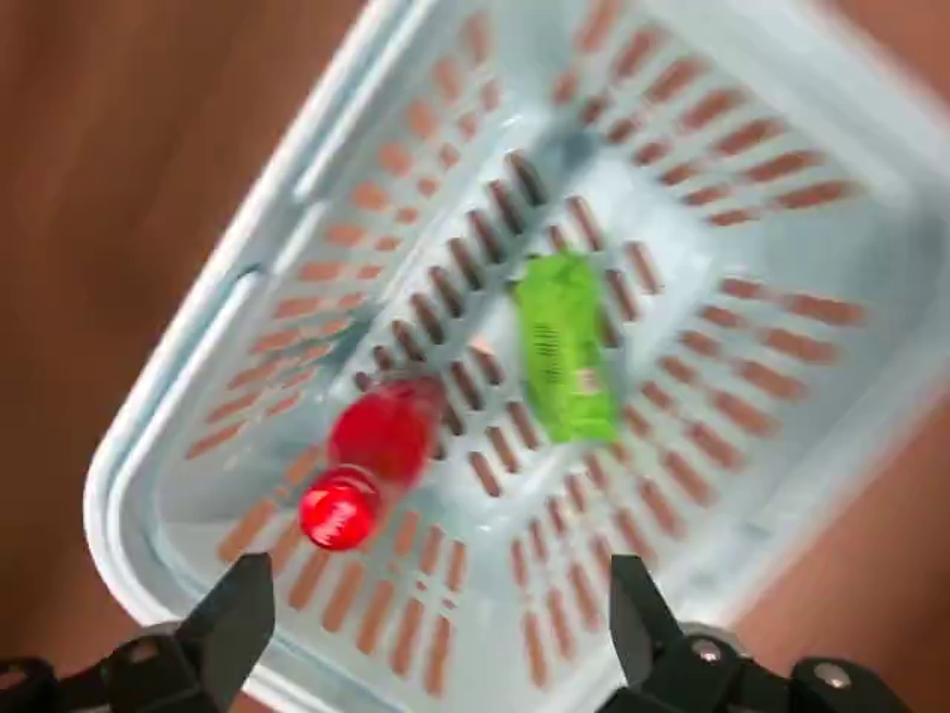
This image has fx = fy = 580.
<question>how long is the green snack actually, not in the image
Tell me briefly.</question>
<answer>The true length of the green snack, not its pixel size, is 11.3cm.</answer>
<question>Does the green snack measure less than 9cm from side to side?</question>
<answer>Yes</answer>
